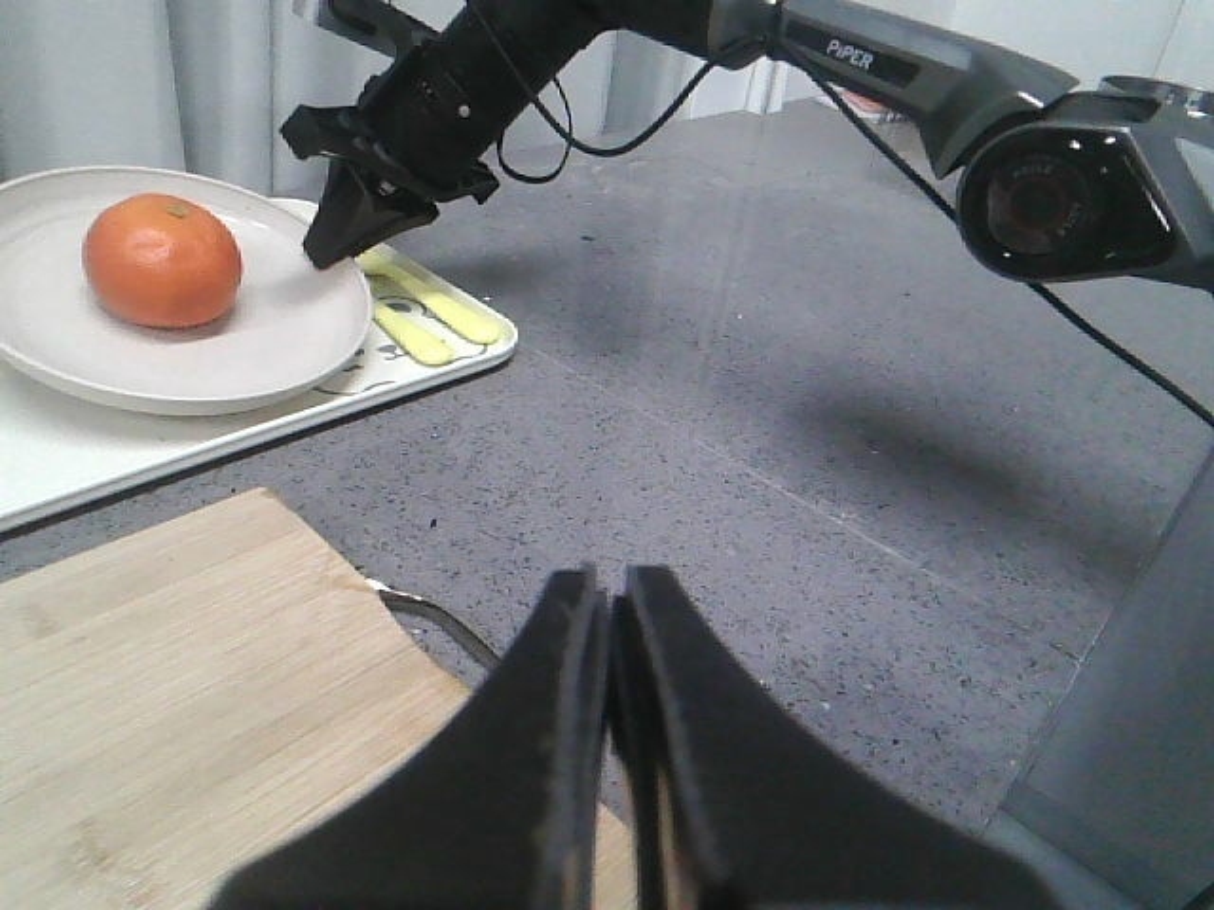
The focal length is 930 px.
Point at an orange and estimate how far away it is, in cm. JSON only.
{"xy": [162, 260], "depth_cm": 45.6}
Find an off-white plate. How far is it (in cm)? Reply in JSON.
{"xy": [296, 323], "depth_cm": 52.8}
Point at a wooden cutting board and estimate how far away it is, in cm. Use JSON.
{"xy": [213, 683], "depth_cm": 31.1}
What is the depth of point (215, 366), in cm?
48.2
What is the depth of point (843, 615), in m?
0.405
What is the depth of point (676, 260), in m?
0.727
